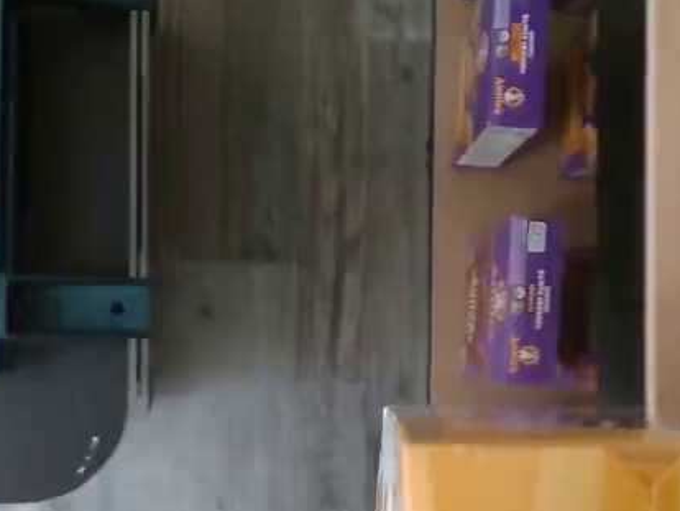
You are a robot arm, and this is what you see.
Input: How far is the spot at <311, 78> located from the spot at <465, 309> in centimetres? Number only.
Output: 31.0
Input: Compute the depth of the spot at <326, 314> in camera coordinates. Answer in centimetres. Number only.
Output: 106.2
Input: Next: the spot at <335, 209> or the spot at <633, 86>, which is closer to the camera?
Output: spot at <633, 86>
Input: Guess how far the spot at <467, 340> is from the lens. Answer in centimetres. Number only.
Output: 96.9
Input: What's the range from the camera to the spot at <465, 309> in centimetres? Number only.
Output: 99.0
Input: If I'm looking through this camera, how far away is the spot at <192, 183> in centimetres? Number only.
Output: 107.2
Input: Report the depth value at the spot at <311, 78>. Answer in centimetres. Number only.
Output: 108.8
